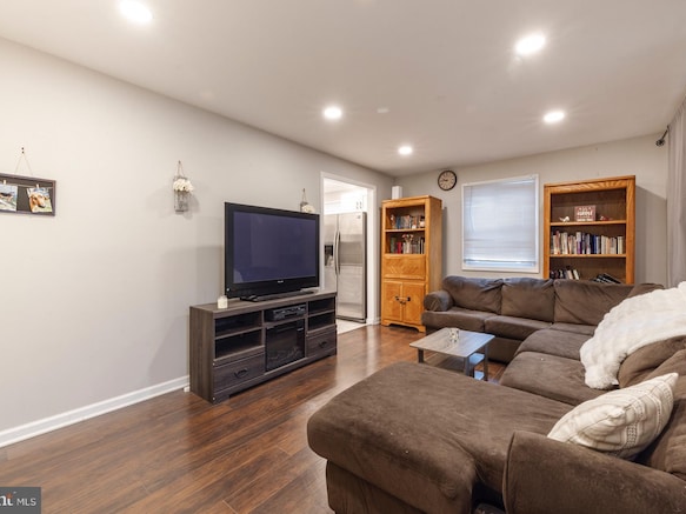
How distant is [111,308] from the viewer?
2.40m

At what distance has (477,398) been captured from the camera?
1552 millimetres

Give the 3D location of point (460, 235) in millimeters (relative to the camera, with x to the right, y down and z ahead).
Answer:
(1832, -331, 5099)

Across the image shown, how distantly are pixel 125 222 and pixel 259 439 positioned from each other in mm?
1897

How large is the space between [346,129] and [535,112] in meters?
1.83

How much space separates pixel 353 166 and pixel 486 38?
9.62ft

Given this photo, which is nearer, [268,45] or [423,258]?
[268,45]

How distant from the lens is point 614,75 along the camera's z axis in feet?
8.10

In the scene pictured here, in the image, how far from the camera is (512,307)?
3914 millimetres

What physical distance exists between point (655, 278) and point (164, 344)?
5.24 meters

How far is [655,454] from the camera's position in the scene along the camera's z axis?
92 centimetres

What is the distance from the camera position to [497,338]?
3532mm

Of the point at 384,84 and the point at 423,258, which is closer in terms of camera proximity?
the point at 384,84

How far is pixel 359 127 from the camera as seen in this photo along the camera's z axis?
11.3ft

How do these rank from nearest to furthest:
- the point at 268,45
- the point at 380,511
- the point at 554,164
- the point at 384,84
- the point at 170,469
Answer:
the point at 380,511
the point at 170,469
the point at 268,45
the point at 384,84
the point at 554,164

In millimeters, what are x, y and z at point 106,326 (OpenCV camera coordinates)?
(-1783, 523, 2373)

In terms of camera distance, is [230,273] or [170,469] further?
[230,273]

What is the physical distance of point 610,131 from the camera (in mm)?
3630

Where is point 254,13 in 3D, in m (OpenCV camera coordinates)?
(-0.50, -1.36, 1.79)

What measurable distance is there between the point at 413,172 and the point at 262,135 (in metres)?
2.83

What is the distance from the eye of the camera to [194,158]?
2.90 m

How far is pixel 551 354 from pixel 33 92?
4.03 m

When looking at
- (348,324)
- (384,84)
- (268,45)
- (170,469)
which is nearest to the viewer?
(170,469)
